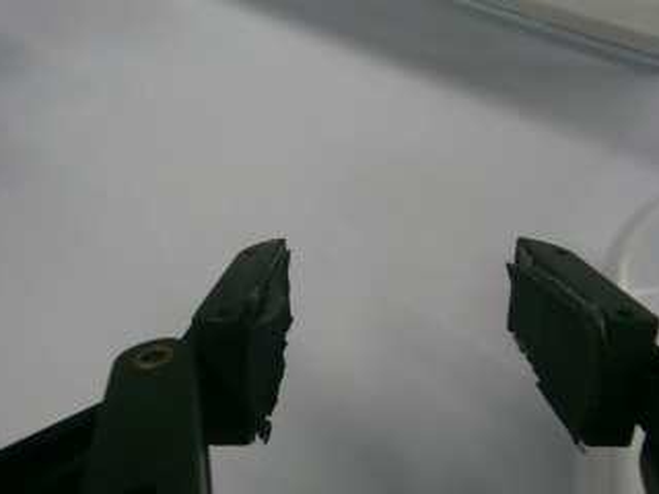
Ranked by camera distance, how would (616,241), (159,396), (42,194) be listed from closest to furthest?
(159,396) → (616,241) → (42,194)

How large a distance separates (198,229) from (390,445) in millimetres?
136

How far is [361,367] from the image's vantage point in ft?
0.59

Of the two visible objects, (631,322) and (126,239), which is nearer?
(631,322)

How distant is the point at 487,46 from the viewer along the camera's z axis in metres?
0.21

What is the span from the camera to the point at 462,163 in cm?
19.4

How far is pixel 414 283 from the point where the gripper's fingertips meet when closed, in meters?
0.08

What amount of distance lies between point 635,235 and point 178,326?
0.20 metres

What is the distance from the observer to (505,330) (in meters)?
0.17

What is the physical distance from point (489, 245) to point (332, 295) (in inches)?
2.71

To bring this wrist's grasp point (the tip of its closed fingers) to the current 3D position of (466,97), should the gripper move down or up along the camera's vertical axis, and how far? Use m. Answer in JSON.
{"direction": "up", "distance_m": 0.076}

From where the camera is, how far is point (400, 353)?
0.18 meters

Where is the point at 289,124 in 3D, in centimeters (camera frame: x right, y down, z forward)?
(-2.0, -6.3, 23.2)

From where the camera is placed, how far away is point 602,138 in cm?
17.7

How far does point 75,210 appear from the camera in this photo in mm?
261

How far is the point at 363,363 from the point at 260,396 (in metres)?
0.11

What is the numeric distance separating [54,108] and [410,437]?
290mm

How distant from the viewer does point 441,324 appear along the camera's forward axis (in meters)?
0.17

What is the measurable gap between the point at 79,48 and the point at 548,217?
1.019 feet

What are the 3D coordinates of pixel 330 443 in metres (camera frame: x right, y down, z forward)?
(0.001, 0.077, 0.175)

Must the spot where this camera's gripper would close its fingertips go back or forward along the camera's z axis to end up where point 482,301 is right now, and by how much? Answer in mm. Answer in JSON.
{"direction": "forward", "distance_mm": 61}

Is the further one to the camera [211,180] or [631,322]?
[211,180]

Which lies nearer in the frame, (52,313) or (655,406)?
(655,406)

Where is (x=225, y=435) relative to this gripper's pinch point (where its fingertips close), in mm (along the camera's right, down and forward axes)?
(-34, 24, -38)

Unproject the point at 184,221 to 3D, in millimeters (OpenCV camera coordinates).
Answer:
(-73, -13, 234)

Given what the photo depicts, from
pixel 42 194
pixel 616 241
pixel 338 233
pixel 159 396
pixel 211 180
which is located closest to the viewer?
pixel 159 396

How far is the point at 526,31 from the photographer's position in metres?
0.20
